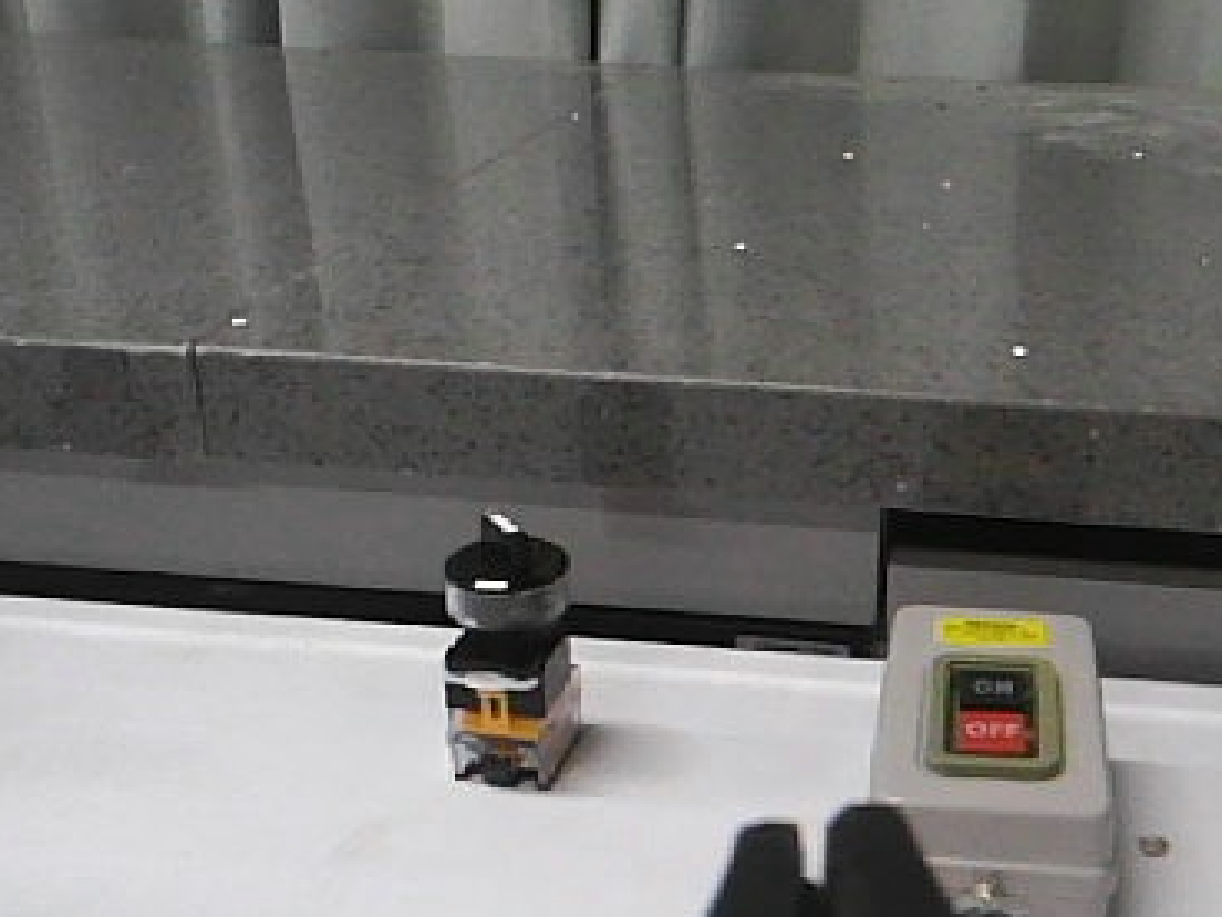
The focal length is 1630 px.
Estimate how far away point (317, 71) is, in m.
1.02
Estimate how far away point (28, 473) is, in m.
0.56
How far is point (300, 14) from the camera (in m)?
1.10
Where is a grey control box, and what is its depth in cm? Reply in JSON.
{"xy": [991, 715], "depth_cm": 40.6}
